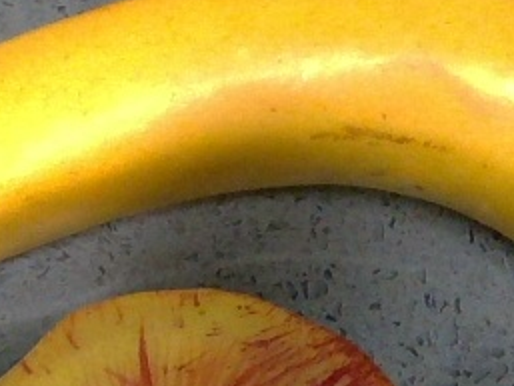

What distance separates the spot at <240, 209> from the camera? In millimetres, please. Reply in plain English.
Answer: Estimated at 169 millimeters.
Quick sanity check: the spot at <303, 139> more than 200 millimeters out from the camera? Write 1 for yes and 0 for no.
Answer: 0
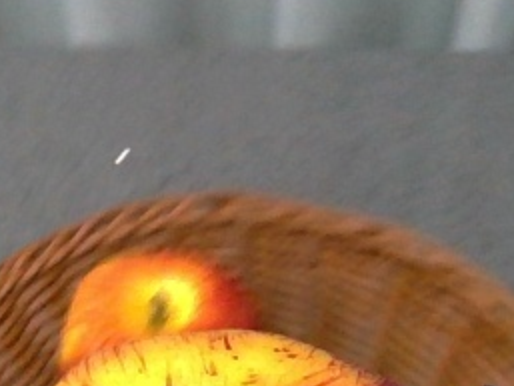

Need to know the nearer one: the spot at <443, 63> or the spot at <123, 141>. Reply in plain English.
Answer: Should be the spot at <123, 141>.
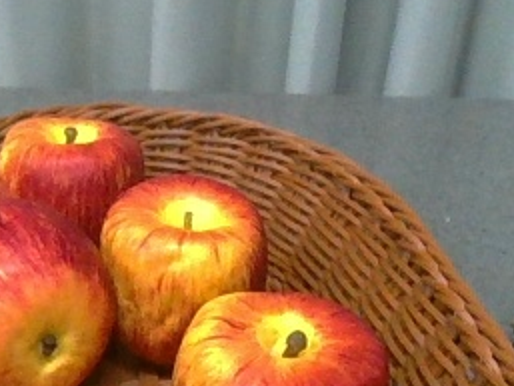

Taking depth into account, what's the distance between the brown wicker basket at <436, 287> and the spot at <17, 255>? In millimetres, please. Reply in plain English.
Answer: My estimate is 146 millimeters.
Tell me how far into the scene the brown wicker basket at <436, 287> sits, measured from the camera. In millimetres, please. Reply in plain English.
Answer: Roughly 291 millimeters from the viewpoint.
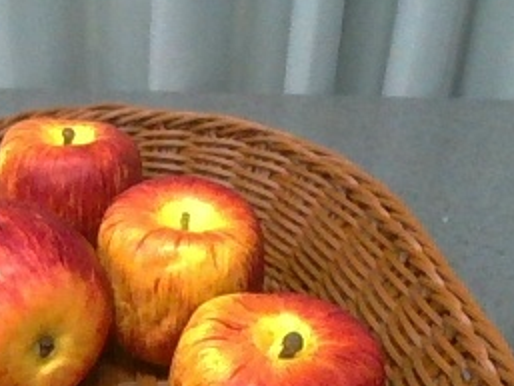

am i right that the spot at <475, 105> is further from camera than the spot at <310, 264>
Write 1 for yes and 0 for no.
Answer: 1
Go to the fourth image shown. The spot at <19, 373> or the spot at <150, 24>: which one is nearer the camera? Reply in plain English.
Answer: The spot at <19, 373>, I think.
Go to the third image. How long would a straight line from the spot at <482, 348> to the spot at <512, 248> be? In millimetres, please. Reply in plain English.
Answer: 214 millimeters
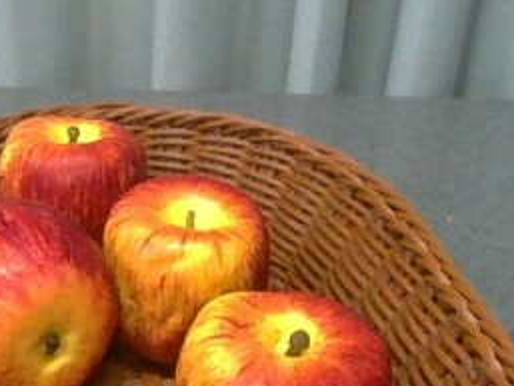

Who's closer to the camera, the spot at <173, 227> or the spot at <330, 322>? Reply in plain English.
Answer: the spot at <330, 322>
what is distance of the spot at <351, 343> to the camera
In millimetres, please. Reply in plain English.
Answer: Close to 249 millimeters.
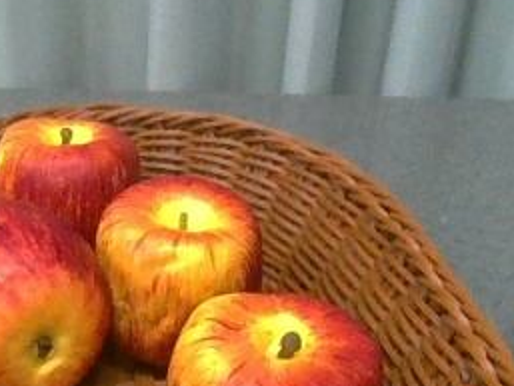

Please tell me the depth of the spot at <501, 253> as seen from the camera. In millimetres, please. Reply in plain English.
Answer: Somewhere near 455 millimeters.
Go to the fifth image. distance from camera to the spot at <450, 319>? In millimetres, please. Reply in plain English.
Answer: 280 millimeters or so.
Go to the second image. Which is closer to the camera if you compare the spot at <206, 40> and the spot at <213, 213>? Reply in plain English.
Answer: It's the spot at <213, 213>.
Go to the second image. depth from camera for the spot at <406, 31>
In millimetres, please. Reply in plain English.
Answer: That's 537 millimeters.
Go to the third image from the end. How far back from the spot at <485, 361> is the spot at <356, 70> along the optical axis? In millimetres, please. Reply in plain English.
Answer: by 433 millimeters
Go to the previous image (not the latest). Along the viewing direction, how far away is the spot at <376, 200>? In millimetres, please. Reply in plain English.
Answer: 349 millimeters or so.
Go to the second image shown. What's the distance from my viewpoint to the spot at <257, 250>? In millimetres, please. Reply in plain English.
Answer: Approximately 305 millimeters.
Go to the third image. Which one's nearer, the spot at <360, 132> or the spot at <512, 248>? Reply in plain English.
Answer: the spot at <512, 248>
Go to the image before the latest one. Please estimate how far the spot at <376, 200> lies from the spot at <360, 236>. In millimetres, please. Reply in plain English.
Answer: The distance is about 17 millimeters.
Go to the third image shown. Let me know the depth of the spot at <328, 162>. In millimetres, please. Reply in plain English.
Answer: Around 375 millimeters.
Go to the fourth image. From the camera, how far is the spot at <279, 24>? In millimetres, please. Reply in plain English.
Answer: About 656 millimeters.
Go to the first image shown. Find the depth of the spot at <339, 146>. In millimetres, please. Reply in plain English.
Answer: Around 143 millimeters.
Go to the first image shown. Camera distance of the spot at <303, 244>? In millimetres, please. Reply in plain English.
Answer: About 166 millimeters.
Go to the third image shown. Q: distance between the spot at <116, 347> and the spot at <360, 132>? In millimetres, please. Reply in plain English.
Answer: 318 millimeters
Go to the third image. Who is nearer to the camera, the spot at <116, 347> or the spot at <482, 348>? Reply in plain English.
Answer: Going with the spot at <482, 348>.
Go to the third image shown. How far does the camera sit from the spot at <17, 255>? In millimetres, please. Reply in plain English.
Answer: 259 millimeters from the camera.
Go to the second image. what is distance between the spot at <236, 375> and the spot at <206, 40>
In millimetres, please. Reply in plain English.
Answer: About 491 millimeters, straight-line.
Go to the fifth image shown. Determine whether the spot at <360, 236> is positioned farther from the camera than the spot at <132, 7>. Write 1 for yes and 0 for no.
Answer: 0
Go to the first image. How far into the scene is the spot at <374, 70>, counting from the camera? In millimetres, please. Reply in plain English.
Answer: Approximately 139 millimeters.
